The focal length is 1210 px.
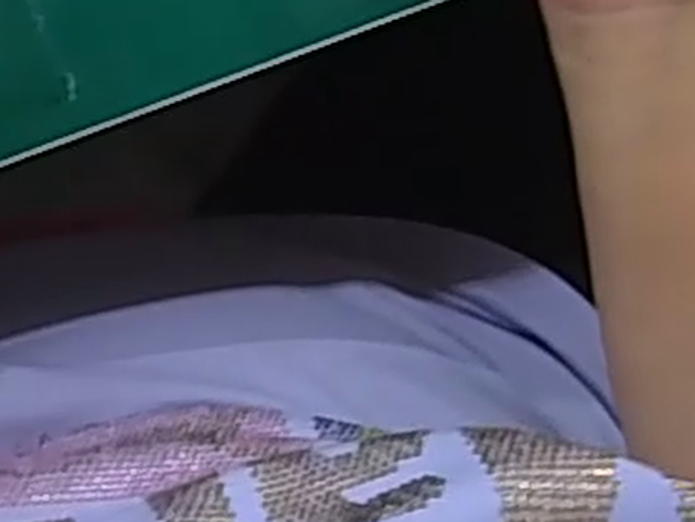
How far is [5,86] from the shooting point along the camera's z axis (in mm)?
288

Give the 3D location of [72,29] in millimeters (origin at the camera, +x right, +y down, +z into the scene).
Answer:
(-67, -57, 290)

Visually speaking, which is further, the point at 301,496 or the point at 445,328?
the point at 445,328

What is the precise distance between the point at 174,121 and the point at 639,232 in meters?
0.267

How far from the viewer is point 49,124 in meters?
0.292

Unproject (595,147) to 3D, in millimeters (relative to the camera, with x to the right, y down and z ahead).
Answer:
(65, -30, 329)

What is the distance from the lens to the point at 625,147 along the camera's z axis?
1.053 ft

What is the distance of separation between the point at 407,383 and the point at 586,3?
13.5 centimetres

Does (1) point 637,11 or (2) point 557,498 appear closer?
(2) point 557,498

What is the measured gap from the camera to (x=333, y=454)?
0.835ft

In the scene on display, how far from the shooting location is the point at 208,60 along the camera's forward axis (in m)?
0.299

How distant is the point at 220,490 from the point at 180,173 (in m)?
0.316

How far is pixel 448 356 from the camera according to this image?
0.404 metres

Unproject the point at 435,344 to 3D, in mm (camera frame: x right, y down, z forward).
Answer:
(29, 27, 406)

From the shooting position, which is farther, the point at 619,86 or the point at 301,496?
the point at 619,86

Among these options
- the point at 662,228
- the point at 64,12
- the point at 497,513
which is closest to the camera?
the point at 497,513

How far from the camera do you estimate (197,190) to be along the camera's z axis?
55.5 centimetres

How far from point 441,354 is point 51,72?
170mm

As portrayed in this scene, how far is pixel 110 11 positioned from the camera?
292 millimetres

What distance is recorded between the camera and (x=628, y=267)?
13.39 inches

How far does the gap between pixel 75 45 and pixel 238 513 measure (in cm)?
12.3

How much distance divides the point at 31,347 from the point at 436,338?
13.7 centimetres

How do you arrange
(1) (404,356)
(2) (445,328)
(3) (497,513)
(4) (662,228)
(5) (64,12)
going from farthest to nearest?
(2) (445,328) → (1) (404,356) → (4) (662,228) → (5) (64,12) → (3) (497,513)
